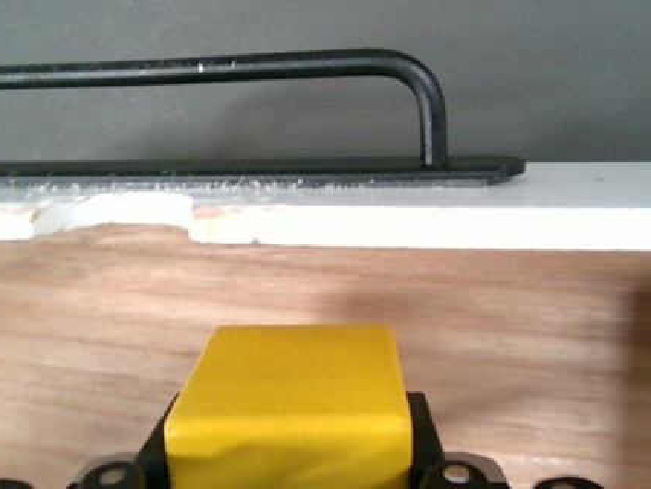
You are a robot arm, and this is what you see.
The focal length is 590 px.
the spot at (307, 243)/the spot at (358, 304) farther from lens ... The spot at (358, 304)
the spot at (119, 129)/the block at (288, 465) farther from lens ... The spot at (119, 129)
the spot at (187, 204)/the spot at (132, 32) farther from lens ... The spot at (132, 32)
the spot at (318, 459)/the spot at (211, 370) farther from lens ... The spot at (211, 370)
